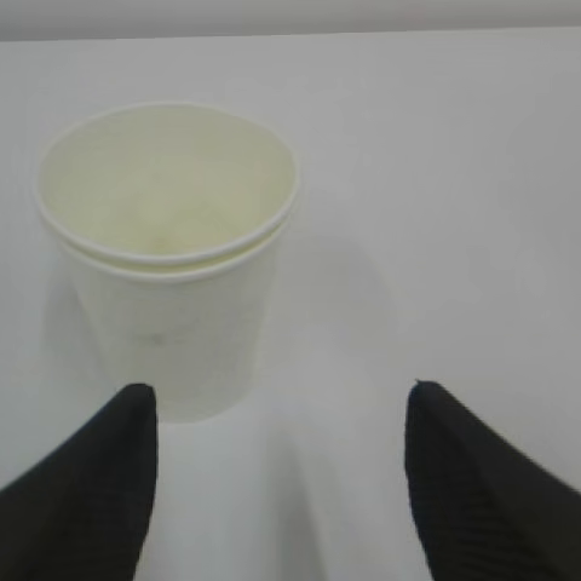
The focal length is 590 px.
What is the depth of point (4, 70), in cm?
36.6
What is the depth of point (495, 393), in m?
0.217
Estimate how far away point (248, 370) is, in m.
0.203
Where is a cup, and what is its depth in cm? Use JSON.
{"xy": [167, 199], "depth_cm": 20.0}
